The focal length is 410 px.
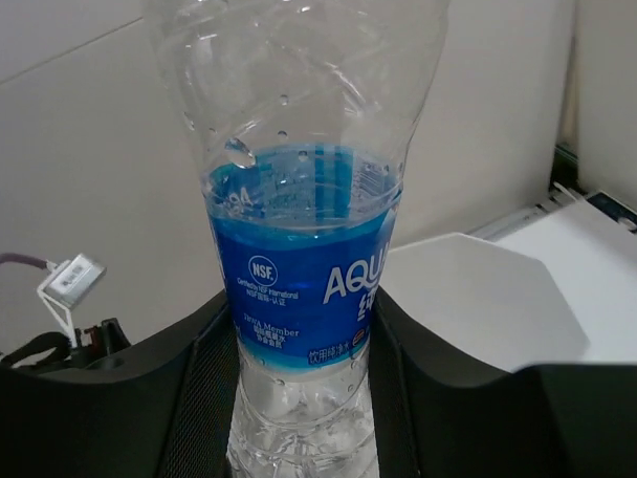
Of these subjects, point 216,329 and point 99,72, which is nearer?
point 216,329

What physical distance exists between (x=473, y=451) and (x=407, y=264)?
1.286 ft

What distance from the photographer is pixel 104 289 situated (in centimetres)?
63.1

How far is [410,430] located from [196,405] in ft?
0.148

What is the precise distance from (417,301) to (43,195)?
474 millimetres

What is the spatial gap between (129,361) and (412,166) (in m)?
0.646

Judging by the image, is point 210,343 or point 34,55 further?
point 34,55

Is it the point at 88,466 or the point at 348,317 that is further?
the point at 348,317

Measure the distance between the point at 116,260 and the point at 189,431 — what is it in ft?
1.935

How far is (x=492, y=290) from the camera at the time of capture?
0.418 m

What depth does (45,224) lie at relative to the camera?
537 mm

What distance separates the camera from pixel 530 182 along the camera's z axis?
0.794m

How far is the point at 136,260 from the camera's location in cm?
62.1

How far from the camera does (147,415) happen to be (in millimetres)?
63

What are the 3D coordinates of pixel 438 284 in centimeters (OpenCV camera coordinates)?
(13.1, 5.0, 44.6)

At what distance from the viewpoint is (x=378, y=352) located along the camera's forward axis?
11.0 centimetres

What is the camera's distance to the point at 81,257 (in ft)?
1.118

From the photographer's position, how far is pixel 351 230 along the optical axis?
9.6 centimetres

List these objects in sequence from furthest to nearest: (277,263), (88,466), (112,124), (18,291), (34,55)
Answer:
(18,291)
(112,124)
(34,55)
(277,263)
(88,466)

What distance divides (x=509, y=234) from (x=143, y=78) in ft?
2.172

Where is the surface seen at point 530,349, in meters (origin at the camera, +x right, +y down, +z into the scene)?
(0.201, 0.105, 0.382)

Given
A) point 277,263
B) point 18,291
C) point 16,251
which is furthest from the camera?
point 18,291

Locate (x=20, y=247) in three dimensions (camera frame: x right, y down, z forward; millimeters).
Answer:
(-398, 12, 547)
